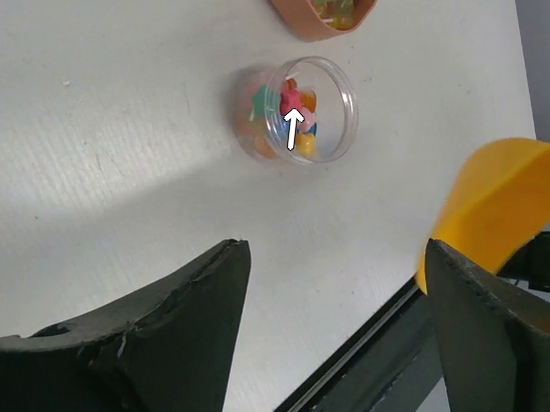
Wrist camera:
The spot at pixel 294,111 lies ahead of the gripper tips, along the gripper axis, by 19cm.
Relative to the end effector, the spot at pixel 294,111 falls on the left.
